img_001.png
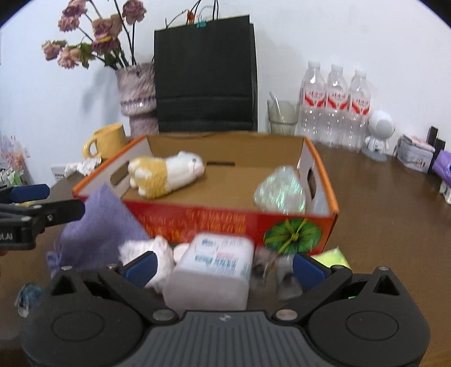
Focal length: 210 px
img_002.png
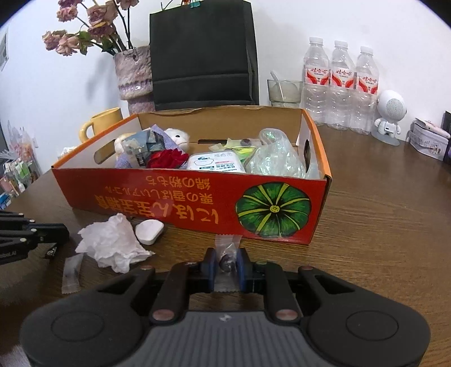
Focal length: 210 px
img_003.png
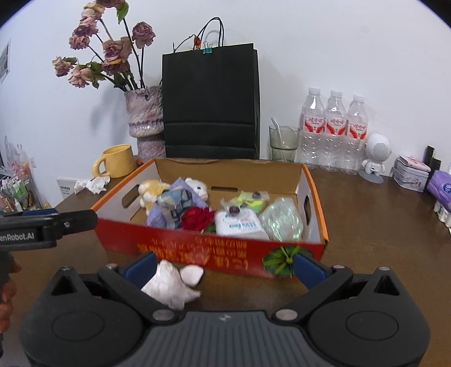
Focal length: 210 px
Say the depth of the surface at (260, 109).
55 cm

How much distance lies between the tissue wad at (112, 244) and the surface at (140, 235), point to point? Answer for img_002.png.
3 cm

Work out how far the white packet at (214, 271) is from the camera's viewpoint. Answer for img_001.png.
16 cm

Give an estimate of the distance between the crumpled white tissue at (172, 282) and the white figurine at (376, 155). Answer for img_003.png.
57 cm

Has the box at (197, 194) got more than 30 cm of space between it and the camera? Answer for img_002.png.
no

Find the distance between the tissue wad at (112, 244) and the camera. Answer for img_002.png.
16 cm

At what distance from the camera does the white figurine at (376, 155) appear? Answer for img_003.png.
45 cm

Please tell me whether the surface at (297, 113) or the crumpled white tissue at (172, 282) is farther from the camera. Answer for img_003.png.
the surface at (297, 113)

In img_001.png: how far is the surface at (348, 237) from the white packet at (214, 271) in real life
20 cm

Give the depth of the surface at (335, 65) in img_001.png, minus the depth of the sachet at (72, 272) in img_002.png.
23 cm

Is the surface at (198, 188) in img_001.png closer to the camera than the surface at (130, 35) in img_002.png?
yes

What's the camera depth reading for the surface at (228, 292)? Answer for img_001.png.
15 cm

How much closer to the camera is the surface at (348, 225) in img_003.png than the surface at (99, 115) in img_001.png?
35 cm

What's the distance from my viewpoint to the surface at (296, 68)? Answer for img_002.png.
43 cm

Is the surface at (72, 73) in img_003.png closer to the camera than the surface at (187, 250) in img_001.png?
no

